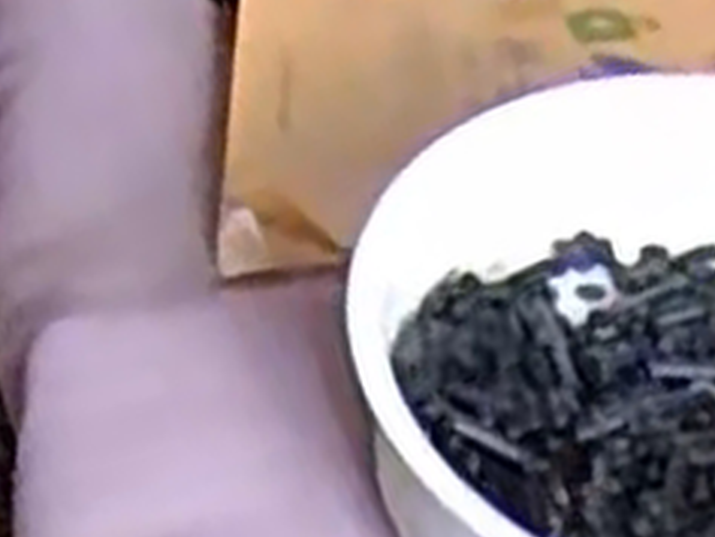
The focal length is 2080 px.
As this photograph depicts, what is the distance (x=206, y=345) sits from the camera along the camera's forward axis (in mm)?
485

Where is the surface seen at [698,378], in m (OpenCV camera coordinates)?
(0.075, 0.024, 0.456)

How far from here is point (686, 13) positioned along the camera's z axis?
59.3 cm

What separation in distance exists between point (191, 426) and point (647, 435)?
4.06 inches

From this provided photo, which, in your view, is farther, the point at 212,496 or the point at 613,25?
the point at 613,25

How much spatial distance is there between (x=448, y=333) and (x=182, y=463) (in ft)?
0.21

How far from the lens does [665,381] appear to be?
45.2 centimetres

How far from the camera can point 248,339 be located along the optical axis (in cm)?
48.8

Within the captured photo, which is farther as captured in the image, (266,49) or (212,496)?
(266,49)

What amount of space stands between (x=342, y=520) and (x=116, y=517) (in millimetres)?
47

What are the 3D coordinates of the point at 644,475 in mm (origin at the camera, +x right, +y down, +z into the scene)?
(59, 42, 423)

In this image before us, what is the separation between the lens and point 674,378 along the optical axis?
453 mm

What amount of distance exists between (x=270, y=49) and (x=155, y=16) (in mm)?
50

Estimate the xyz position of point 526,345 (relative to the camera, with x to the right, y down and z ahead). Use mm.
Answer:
(37, 17, 454)

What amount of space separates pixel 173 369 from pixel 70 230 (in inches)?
3.31

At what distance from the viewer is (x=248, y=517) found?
1.466 ft

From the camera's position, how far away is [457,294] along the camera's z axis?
466 millimetres

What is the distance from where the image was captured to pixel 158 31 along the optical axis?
0.61 m

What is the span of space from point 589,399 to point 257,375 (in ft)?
0.27

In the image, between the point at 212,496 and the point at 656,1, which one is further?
the point at 656,1

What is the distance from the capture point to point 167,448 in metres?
0.46
